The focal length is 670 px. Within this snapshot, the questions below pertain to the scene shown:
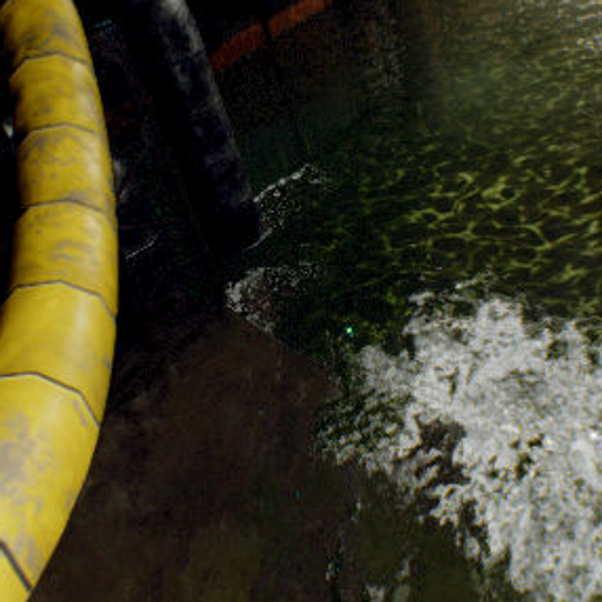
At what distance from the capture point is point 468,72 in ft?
68.2

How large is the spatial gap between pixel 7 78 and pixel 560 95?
58.5 feet

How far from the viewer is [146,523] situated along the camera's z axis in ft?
8.00

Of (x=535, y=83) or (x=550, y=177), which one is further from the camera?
(x=535, y=83)

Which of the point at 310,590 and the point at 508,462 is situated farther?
the point at 508,462

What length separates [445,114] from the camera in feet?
59.7

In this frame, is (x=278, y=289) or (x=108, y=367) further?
(x=278, y=289)

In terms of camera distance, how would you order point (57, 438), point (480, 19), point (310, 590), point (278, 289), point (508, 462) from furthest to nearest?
point (480, 19) → point (278, 289) → point (508, 462) → point (310, 590) → point (57, 438)

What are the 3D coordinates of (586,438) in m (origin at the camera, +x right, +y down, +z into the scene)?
(3.43, 1.63, 8.83)

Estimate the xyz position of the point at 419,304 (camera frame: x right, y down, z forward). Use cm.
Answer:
(203, -1, 1218)

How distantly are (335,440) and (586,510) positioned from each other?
6.32m

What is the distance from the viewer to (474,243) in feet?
44.9

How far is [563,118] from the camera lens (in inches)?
682

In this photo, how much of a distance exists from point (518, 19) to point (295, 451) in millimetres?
24975

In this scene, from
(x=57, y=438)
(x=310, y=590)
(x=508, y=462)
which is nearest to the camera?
(x=57, y=438)

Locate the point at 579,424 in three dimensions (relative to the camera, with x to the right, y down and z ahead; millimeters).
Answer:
(3450, 1487, 9053)

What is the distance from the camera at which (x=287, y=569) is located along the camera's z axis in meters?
2.32

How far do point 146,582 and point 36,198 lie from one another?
145 centimetres

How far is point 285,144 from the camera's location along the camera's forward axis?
16.2m

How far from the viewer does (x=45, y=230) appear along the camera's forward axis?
245 centimetres

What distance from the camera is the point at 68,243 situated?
7.91ft

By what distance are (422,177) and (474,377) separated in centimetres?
701

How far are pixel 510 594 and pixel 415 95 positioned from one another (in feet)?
54.9
